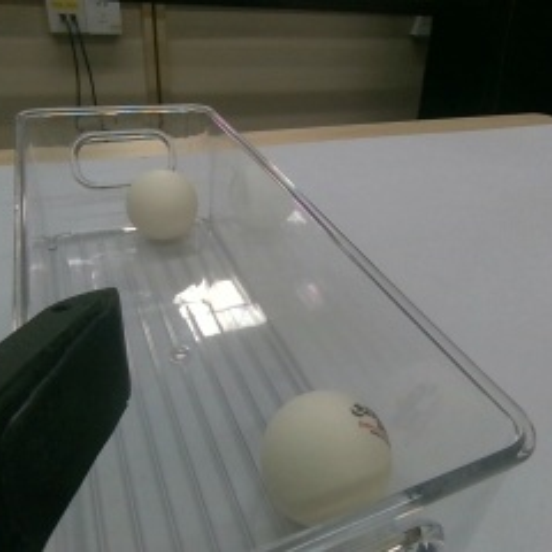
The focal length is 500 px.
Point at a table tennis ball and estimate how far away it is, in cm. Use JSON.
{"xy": [325, 442], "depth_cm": 13.6}
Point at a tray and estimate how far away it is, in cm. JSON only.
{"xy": [267, 316], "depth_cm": 24.2}
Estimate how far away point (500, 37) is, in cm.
120.8
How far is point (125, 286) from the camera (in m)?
0.252
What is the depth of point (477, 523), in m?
0.161
